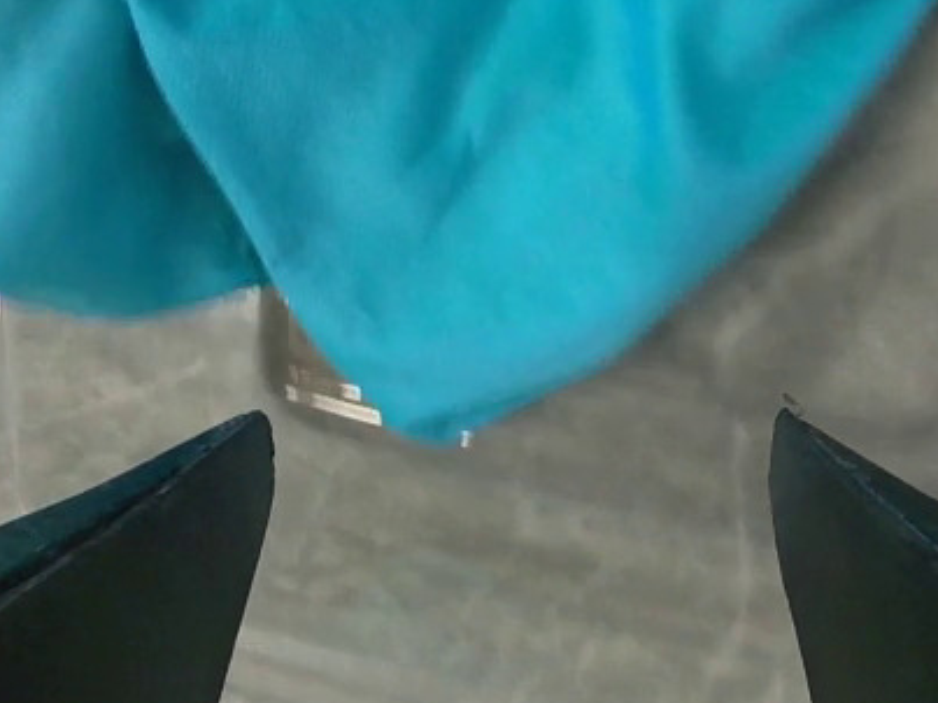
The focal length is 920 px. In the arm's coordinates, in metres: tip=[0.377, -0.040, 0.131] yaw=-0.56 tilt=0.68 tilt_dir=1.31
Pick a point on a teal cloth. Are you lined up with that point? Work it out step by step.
Teal cloth: pixel (462, 59)
Going straight down, the gripper lands at: (609, 321)
Gap right in the picture ~ -0.037 m
Gap up in the picture ~ 0.063 m
Picture right, in the arm's axes = (cos(yaw), sin(yaw)) = (cos(-0.56), sin(-0.56)) = (0.847, -0.531)
Picture up, in the arm's axes = (-sin(yaw), cos(yaw)) = (0.531, 0.847)
Move = gap right * picture right + gap up * picture up = -0.037 * (0.847, -0.531) + 0.063 * (0.531, 0.847) = (0.002, 0.073) m
Target = tip + move = (0.377, -0.040) + (0.002, 0.073) = (0.379, 0.033) m
Length of the move = sqrt(0.002**2 + 0.073**2) = 0.073 m
Lined up (within 0.02 m)? 0.073 >= 0.02, so no
